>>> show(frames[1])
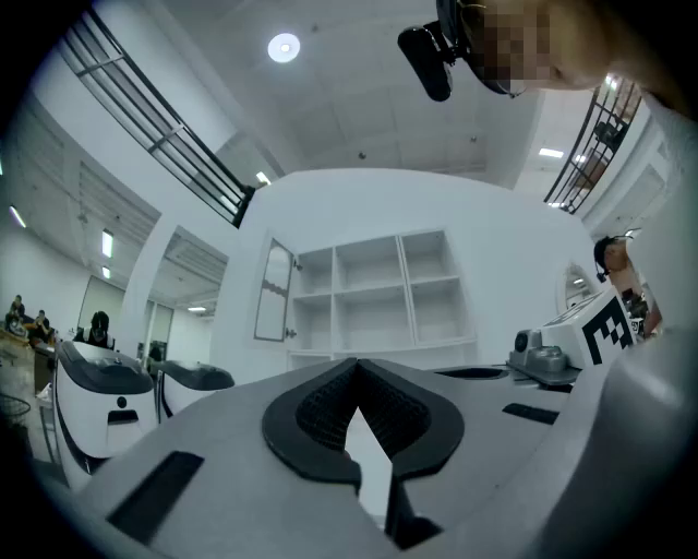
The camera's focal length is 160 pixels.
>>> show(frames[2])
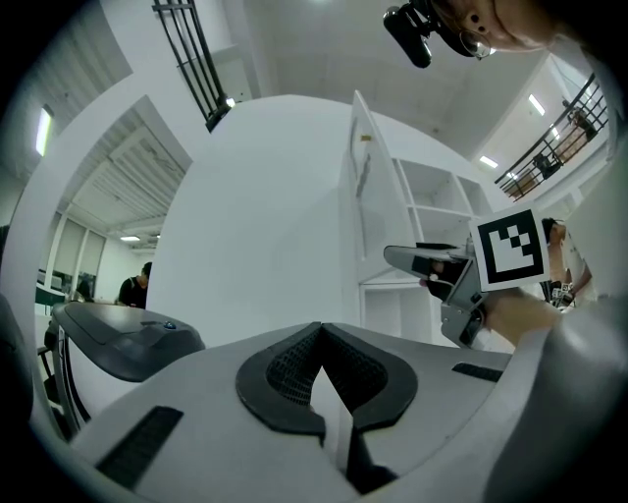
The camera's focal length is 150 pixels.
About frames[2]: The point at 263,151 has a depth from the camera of 1.0 m.
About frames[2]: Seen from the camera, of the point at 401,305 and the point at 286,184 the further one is the point at 286,184.
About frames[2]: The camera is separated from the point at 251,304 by 0.7 m.
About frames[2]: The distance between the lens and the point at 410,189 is 0.8 m.
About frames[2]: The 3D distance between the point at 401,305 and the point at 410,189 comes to 0.7 m.
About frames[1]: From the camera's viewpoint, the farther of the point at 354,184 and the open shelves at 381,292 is the point at 354,184.
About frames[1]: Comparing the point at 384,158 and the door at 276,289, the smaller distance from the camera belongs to the door at 276,289.
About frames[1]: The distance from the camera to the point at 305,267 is 1.2 m.
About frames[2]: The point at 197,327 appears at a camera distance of 0.6 m.
